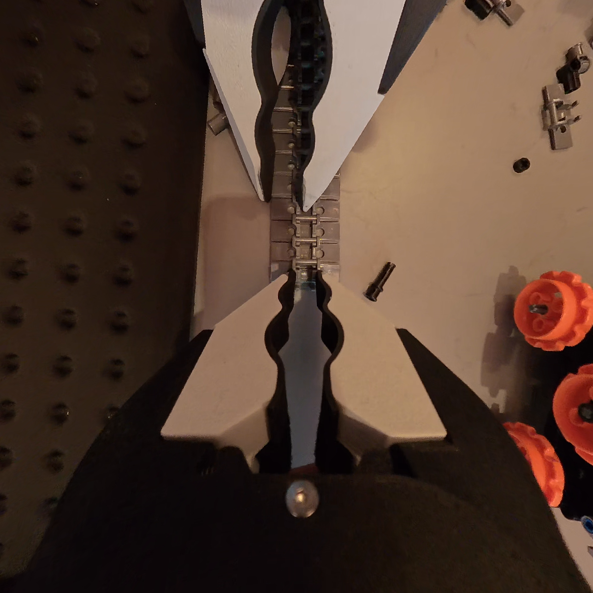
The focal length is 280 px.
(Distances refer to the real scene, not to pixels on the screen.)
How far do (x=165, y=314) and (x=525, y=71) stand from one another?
249mm

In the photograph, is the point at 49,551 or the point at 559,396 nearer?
the point at 49,551

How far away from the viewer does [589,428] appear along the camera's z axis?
113mm

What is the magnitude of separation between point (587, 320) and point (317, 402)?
0.13m

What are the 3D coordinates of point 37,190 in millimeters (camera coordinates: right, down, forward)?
(-119, -49, 137)

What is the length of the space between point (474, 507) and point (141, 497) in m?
0.06

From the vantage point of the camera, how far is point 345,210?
0.16 metres

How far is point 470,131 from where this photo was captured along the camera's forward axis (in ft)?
0.55

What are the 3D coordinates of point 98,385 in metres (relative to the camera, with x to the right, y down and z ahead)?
(-0.092, 0.041, 0.134)

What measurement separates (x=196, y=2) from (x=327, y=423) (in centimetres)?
18.5

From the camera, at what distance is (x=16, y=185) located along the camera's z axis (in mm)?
136

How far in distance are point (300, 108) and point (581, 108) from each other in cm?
17.2

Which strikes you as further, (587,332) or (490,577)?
(587,332)

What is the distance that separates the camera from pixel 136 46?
140mm

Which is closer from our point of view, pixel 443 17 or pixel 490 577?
pixel 490 577

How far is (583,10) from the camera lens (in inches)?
6.76

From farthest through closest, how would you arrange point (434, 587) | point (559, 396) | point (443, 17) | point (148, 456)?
point (443, 17) > point (559, 396) > point (148, 456) > point (434, 587)

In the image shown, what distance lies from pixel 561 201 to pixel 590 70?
8.3 centimetres

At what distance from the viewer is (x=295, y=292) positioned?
161mm

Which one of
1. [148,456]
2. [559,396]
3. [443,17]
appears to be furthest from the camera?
[443,17]

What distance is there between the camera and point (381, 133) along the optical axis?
0.17 meters

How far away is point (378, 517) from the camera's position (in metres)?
0.05

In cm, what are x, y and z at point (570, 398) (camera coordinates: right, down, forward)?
(12.0, 4.5, 11.9)
